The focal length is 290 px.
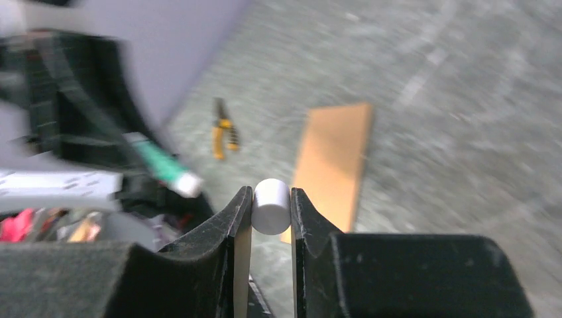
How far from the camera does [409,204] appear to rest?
0.35m

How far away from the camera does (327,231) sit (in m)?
0.09

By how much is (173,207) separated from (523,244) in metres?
0.53

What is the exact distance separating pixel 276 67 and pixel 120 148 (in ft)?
1.34

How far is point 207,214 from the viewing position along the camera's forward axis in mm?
559

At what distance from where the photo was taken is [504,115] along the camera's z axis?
0.32m

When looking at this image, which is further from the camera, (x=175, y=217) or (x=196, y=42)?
(x=196, y=42)

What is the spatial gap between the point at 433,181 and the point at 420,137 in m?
0.06

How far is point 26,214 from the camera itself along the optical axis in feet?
3.94

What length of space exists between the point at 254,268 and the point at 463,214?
30.6cm

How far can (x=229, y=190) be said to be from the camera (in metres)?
0.55

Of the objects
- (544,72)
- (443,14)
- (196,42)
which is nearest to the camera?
(544,72)

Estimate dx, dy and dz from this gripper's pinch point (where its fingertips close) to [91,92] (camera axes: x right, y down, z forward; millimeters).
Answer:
(-143, -69, 69)

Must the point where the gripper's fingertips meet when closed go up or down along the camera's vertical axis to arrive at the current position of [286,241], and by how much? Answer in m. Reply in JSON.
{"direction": "down", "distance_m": 0.108}

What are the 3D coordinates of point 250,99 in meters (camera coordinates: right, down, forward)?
(-0.075, -0.122, 0.598)

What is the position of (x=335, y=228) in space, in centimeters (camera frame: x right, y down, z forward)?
(1.5, 2.2, 9.0)

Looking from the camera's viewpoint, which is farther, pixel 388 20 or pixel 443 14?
pixel 388 20

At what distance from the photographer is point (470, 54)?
0.36m

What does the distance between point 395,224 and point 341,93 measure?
0.724ft

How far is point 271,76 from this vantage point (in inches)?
22.85

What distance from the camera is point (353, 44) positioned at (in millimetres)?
478

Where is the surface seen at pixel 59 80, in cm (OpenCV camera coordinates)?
(-16.8, -5.7, 21.1)

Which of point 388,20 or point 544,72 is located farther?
point 388,20

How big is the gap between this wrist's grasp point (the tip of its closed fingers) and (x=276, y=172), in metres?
0.34

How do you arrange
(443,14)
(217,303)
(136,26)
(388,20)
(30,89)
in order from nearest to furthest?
(217,303)
(30,89)
(443,14)
(388,20)
(136,26)

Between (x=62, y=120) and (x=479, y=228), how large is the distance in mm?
399

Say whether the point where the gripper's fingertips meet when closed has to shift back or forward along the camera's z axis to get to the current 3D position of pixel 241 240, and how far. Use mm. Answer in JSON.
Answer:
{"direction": "back", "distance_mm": 46}
